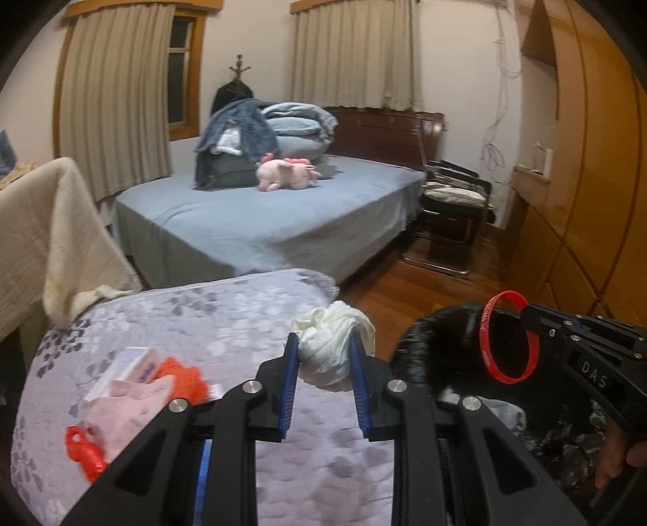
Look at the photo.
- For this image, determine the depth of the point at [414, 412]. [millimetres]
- The camera is 62 millimetres from the point at [414, 412].
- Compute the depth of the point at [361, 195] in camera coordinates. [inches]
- 43.6 inches, roughly.
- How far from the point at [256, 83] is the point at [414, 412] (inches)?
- About 129.0 inches.
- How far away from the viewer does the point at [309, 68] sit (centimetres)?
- It's 200.6 centimetres away.
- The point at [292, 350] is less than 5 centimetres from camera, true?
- Nope
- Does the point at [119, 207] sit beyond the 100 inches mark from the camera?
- Nope
